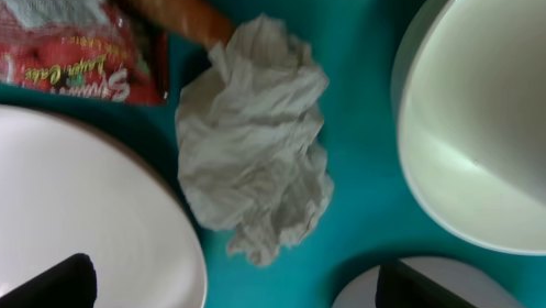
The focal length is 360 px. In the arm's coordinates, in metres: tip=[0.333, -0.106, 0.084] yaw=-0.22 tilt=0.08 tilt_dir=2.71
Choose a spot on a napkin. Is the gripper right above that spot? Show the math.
Napkin: at (256, 184)
Going straight down, the gripper lands at: (246, 168)
Gap right in the image ≈ 0.004 m
Gap up in the image ≈ -0.006 m
Image right, in the arm's axes = (cos(yaw), sin(yaw)) = (cos(-0.22), sin(-0.22)) = (0.976, -0.218)
Image up, in the arm's axes = (-sin(yaw), cos(yaw)) = (0.218, 0.976)
Move = gap right * image right + gap up * image up = 0.004 * (0.976, -0.218) + (-0.006) * (0.218, 0.976) = (0.003, -0.007) m
New position = tip + move = (0.333, -0.106) + (0.003, -0.007) = (0.336, -0.113) m
Length of the move = sqrt(0.003^2 + (-0.007)^2) = 0.008 m
Lined up (within 0.02 m)? 0.008 < 0.02, so yes
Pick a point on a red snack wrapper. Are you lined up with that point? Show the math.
Red snack wrapper: at (40, 40)
Going straight down, the gripper lands at: (246, 168)
Gap right in the image ≈ -0.081 m
Gap up in the image ≈ 0.050 m
Image right, in the arm's axes = (cos(yaw), sin(yaw)) = (cos(-0.22), sin(-0.22)) = (0.976, -0.218)
Image up, in the arm's axes = (-sin(yaw), cos(yaw)) = (0.218, 0.976)
Move = gap right * image right + gap up * image up = -0.081 * (0.976, -0.218) + 0.050 * (0.218, 0.976) = (-0.068, 0.066) m
New position = tip + move = (0.333, -0.106) + (-0.068, 0.066) = (0.265, -0.040) m
Length of the move = sqrt((-0.068)^2 + 0.066^2) = 0.095 m
Lined up (within 0.02 m)? 0.095 >= 0.02, so no
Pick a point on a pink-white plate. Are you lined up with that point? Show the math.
Pink-white plate: at (18, 191)
Going straight down, the gripper lands at: (246, 168)
Gap right in the image ≈ -0.128 m
Gap up in the image ≈ -0.037 m
Image right, in the arm's axes = (cos(yaw), sin(yaw)) = (cos(-0.22), sin(-0.22)) = (0.976, -0.218)
Image up, in the arm's axes = (-sin(yaw), cos(yaw)) = (0.218, 0.976)
Move = gap right * image right + gap up * image up = -0.128 * (0.976, -0.218) + (-0.037) * (0.218, 0.976) = (-0.133, -0.008) m
New position = tip + move = (0.333, -0.106) + (-0.133, -0.008) = (0.200, -0.114) m
Length of the move = sqrt((-0.133)^2 + (-0.008)^2) = 0.133 m
Lined up (within 0.02 m)? 0.133 >= 0.02, so no
